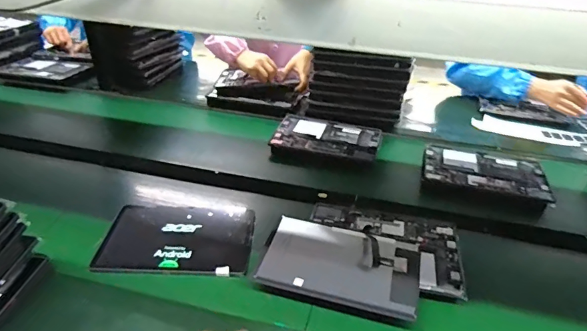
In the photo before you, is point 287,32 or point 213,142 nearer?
point 287,32

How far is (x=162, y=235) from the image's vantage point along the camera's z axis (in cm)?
74.2

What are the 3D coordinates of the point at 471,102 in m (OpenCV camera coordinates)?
(0.556, -0.197, 1.306)

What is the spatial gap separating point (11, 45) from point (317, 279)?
1.483 meters

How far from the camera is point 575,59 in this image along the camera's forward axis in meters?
0.332

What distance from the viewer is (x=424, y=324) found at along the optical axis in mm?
641

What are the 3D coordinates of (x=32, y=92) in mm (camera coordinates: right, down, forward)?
(-832, -233, 1330)

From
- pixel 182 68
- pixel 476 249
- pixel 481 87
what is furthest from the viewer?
pixel 182 68

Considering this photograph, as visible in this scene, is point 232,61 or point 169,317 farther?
point 232,61

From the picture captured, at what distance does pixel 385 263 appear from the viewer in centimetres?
67.2

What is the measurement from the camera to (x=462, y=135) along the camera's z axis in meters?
1.133

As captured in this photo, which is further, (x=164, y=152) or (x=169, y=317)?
(x=164, y=152)

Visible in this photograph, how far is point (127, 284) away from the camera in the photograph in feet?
2.182

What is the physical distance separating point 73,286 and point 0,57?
1.258 meters

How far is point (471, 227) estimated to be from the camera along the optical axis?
30.63 inches

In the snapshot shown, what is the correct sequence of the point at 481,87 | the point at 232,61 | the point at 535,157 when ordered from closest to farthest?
the point at 535,157, the point at 232,61, the point at 481,87

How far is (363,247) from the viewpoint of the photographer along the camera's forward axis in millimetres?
724

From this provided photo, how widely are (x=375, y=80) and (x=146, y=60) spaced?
704 millimetres

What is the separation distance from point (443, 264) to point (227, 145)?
726 mm

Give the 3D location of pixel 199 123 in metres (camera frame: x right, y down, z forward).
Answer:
(-0.276, -0.123, 1.232)

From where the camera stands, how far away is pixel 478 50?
346 mm

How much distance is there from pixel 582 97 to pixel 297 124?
77.7 centimetres

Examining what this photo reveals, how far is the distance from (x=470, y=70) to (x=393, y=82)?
38.9 centimetres
